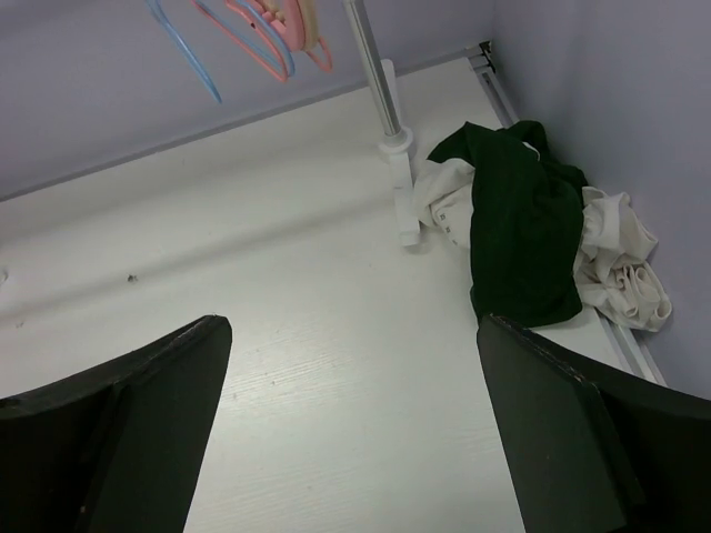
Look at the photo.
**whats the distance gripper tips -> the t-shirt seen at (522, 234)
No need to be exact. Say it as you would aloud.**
thirty-eight centimetres

